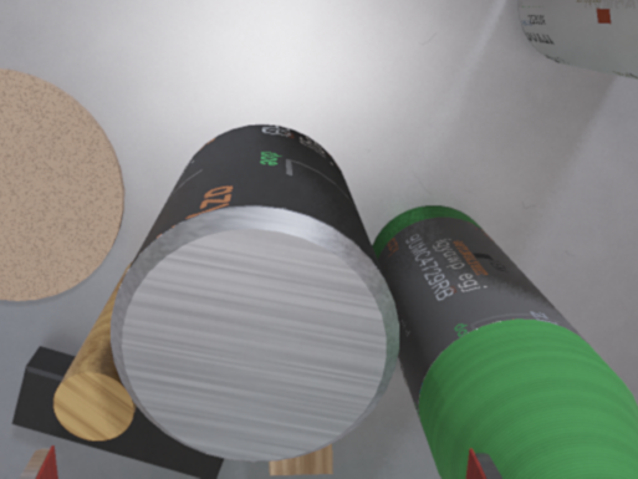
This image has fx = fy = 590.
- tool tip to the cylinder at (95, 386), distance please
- The cylinder at (95, 386) is 7.4 centimeters away.
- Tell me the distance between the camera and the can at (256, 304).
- Looks like 14.2 centimeters.
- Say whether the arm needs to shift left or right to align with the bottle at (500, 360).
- Right.
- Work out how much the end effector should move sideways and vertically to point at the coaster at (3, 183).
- Approximately 11.0 centimeters left and 2.2 centimeters up.
